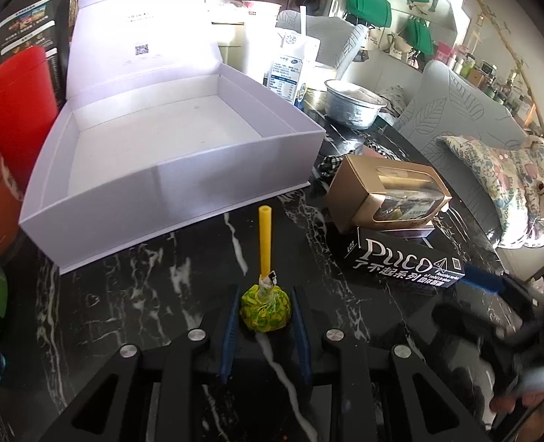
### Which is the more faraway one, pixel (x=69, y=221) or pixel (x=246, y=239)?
pixel (x=246, y=239)

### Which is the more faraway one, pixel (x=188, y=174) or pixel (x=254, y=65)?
pixel (x=254, y=65)

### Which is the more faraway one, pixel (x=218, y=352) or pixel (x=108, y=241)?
pixel (x=108, y=241)

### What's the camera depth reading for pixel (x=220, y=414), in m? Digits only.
0.086

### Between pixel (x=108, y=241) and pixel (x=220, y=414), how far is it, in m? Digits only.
0.127

